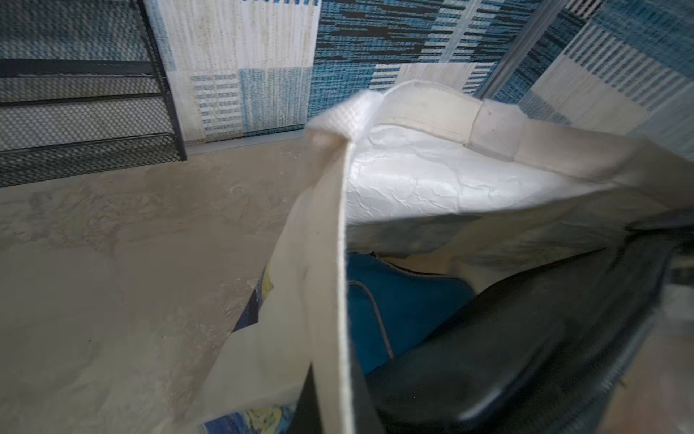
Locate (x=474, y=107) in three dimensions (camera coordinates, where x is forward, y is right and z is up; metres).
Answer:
(0.166, 0.095, 0.066)

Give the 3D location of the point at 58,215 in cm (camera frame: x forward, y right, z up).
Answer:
(29.6, -34.0, -0.6)

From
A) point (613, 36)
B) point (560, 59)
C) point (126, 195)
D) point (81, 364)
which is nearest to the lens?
point (81, 364)

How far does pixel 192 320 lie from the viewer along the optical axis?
0.27 m

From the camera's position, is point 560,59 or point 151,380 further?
point 560,59

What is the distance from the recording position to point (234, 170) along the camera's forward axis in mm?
390

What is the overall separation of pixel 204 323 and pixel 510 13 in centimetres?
81.7

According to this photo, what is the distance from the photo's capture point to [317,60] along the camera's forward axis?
1.406 feet

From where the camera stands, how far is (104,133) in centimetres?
32.7

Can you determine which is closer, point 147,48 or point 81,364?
point 81,364

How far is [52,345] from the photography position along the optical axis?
236 millimetres

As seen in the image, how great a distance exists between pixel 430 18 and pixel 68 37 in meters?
0.54

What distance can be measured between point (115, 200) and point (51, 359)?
173 millimetres

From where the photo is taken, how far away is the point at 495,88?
0.70m

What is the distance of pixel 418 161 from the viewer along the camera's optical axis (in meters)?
0.17

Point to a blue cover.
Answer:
[394, 300]

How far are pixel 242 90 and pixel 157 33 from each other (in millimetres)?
124

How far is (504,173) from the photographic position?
18.0 centimetres
